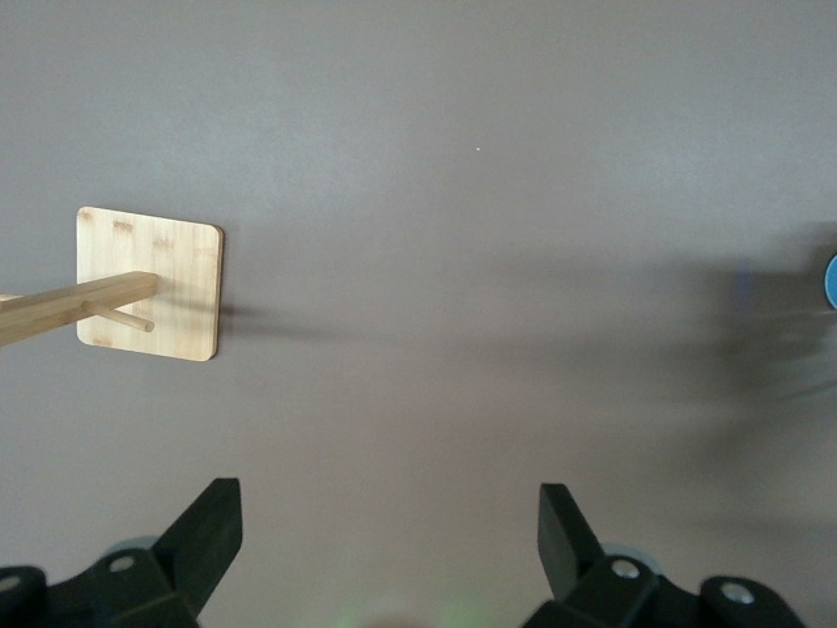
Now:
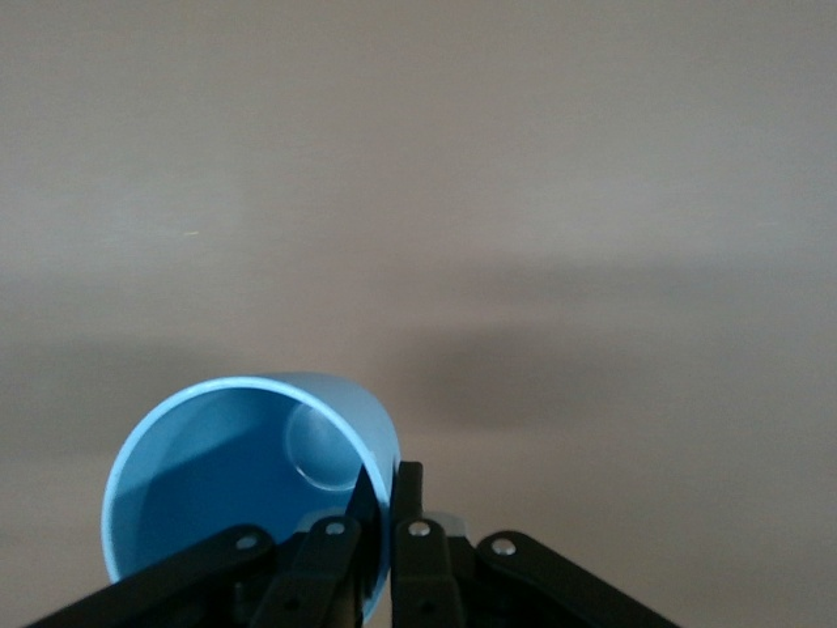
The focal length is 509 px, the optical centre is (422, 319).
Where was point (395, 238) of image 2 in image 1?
[609, 159]
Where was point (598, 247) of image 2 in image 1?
[749, 171]
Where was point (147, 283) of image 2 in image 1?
[450, 181]
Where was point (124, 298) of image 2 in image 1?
[436, 190]
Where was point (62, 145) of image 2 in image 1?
[410, 92]
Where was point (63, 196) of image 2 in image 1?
[407, 124]
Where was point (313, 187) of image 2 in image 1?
[559, 123]
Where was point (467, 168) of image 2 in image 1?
[663, 112]
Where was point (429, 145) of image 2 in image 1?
[639, 96]
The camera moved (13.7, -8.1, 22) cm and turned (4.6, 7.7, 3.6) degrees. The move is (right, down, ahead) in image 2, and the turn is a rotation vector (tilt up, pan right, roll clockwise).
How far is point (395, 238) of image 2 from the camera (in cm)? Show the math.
Same point in image 1: (609, 159)
Lens distortion: small
Corrected for the turn = (609, 159) rotated by (-4.6, -7.7, -3.6) degrees = (523, 199)
Disparity in x = 523 - 395 = 128 px
Pixels from centre = 523 - 422 = 101 px
Depth = (focal length * move right - pixels from centre * move ahead) / disparity = (509 * 13.7 - 101 * 22) / 128 = (6973.3 - 2222) / 128 = 4751.3 / 128 = 37.1 cm
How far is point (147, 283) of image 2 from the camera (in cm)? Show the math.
Same point in image 1: (450, 181)
Lens distortion: small
Corrected for the turn = (450, 181) rotated by (-4.6, -7.7, -3.6) degrees = (374, 224)
Disparity in x = 374 - 147 = 227 px
Pixels from centre = 374 - 422 = -48 px
Depth = (focal length * move right - pixels from centre * move ahead) / disparity = (509 * 13.7 - (-48) * 22) / 227 = (6973.3 - (-1056)) / 227 = 8029.3 / 227 = 35.4 cm
